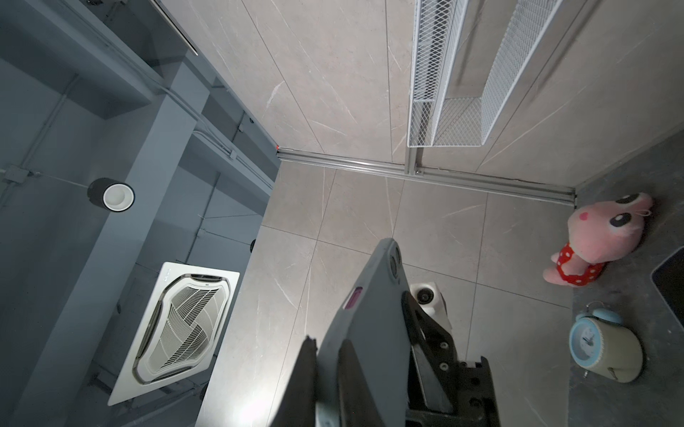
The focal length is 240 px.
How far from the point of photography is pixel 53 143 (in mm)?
1732

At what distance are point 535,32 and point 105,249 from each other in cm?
224.5

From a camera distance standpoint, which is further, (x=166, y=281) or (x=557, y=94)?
(x=166, y=281)

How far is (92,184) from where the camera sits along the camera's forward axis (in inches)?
52.74

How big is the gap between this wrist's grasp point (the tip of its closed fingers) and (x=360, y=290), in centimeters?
4.1

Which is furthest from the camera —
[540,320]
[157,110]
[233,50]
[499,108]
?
[157,110]

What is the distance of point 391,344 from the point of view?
0.146 m

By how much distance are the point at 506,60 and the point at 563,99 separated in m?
0.201

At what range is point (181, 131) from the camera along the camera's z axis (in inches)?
79.30

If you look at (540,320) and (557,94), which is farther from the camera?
(540,320)

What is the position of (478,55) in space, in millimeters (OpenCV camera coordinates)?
(257, -253, 406)

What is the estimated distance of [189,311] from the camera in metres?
2.057

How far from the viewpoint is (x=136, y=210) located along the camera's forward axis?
1774 millimetres

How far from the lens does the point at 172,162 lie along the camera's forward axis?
1.976 meters

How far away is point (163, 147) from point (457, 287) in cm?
218.1

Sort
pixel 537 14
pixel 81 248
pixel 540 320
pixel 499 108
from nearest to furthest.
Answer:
1. pixel 537 14
2. pixel 499 108
3. pixel 540 320
4. pixel 81 248

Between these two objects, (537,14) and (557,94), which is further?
(557,94)

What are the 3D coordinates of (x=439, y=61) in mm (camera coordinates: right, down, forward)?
(185, -237, 395)

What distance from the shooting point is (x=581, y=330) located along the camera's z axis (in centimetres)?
43.5

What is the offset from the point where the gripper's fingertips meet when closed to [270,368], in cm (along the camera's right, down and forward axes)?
(-18.2, 41.7, 68.0)

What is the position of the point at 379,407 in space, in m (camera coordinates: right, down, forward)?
(0.025, 0.085, 0.112)

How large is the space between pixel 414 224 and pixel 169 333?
2.084 meters

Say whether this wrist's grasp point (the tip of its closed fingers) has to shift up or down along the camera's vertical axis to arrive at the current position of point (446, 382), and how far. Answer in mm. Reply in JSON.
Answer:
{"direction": "down", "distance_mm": 70}

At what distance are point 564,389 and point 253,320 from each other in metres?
0.869

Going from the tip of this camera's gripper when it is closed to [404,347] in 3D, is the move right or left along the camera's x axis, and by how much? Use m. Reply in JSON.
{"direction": "right", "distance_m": 0.056}

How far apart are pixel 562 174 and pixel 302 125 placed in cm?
72.4

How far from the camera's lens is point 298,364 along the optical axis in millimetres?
77
